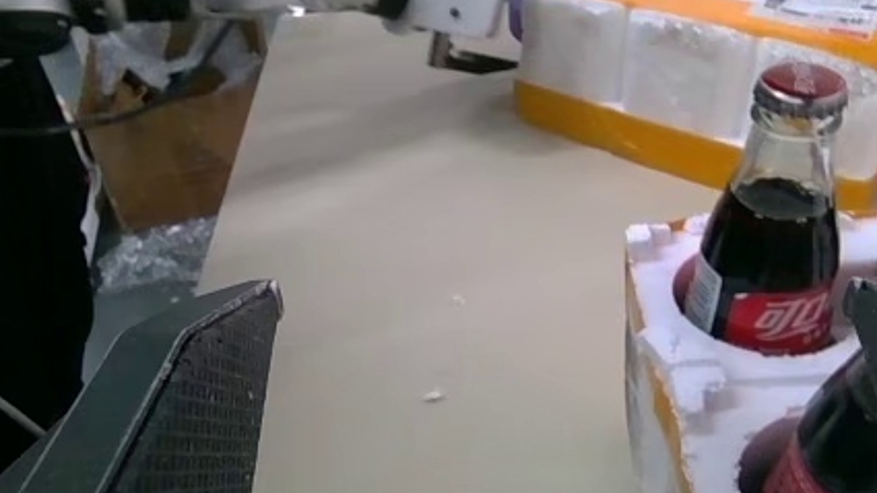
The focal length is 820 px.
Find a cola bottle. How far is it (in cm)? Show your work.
Position in the image: (764, 275)
Edges: (753, 350), (789, 63)
Size in pixels = sqrt((789 - 753)**2 + (350 - 63)**2) = 289 px
Real size ~ 9.6 cm
Depth = focal length * real size / size in pixels = 820 * 9.6 / 289 = 27.2 cm
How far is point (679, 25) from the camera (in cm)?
48.4
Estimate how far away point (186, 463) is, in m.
0.07
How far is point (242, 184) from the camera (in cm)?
54.8
